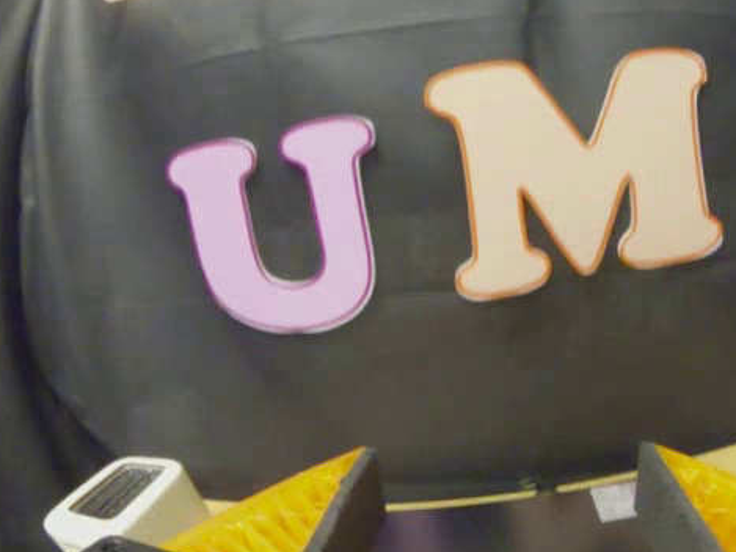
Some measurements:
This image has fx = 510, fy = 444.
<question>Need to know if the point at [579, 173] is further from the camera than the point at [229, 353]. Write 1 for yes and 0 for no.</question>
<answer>0</answer>
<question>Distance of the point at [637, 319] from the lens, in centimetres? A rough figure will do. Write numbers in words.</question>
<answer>fifty-nine centimetres</answer>
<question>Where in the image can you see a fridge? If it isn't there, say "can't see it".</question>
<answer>can't see it</answer>
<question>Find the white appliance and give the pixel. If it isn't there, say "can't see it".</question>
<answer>[123, 502]</answer>
